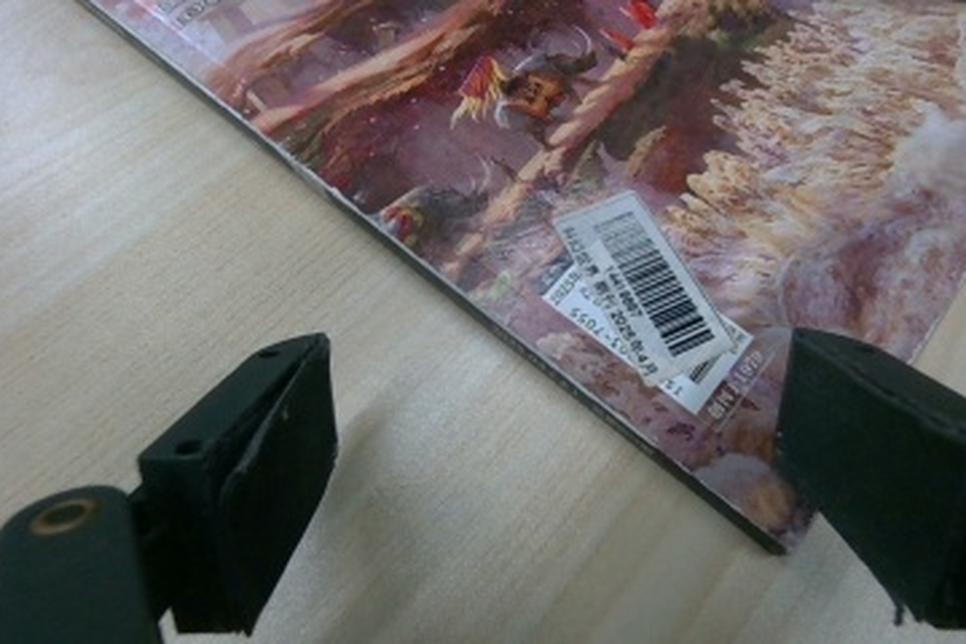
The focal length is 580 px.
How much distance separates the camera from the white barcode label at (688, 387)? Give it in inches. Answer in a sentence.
The distance from the camera to the white barcode label at (688, 387) is 4.2 inches.

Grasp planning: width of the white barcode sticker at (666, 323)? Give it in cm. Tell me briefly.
The white barcode sticker at (666, 323) measures 1.9 centimeters across.

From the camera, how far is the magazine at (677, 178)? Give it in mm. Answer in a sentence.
Along the camera's viewing axis, the magazine at (677, 178) is 126 millimeters out.

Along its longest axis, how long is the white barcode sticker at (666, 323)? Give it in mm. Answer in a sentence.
Based on the photo, the length of the white barcode sticker at (666, 323) is estimated at 39 millimeters.

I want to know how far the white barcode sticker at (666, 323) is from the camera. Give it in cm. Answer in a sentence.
Looking through the camera, the white barcode sticker at (666, 323) is about 11.3 centimeters away.

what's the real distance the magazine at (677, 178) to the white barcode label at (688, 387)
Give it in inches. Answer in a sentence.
From the magazine at (677, 178) to the white barcode label at (688, 387) it is 1.9 inches.

